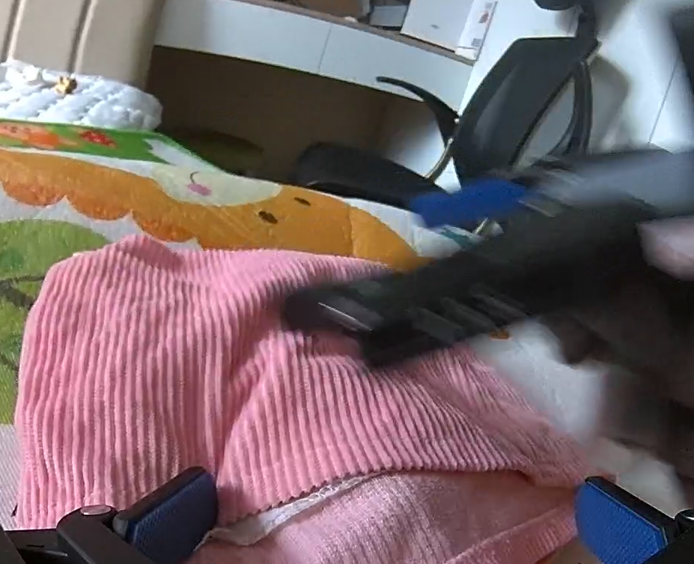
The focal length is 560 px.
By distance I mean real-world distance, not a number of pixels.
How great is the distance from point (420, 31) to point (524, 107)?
707mm

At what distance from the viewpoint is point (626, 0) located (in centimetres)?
109.4

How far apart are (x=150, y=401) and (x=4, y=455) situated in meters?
0.074

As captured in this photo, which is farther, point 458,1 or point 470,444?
point 458,1

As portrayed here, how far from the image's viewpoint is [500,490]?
0.164 m

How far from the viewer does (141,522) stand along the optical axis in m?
0.099

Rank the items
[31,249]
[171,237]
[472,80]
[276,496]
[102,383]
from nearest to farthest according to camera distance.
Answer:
1. [276,496]
2. [102,383]
3. [31,249]
4. [171,237]
5. [472,80]

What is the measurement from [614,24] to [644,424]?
1.290m

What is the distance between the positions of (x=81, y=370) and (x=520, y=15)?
1.651 meters

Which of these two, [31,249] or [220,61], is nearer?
[31,249]

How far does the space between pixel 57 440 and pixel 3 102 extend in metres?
0.900

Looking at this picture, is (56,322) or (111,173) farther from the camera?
(111,173)

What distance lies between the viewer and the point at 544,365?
1.183 feet

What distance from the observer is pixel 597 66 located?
1.181 m

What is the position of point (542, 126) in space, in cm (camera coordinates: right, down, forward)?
(39.0, -32.5, 107.7)

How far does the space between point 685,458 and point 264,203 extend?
0.342m

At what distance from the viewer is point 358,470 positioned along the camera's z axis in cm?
13.9

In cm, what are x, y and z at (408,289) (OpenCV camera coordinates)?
(1.7, 0.2, 16.0)

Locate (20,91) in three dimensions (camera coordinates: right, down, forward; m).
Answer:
(-0.621, -0.377, 0.902)

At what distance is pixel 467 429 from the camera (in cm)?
17.0

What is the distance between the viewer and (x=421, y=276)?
0.161 m

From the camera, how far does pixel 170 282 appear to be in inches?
7.51

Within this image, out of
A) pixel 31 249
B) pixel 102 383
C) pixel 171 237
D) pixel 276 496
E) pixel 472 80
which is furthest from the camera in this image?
pixel 472 80
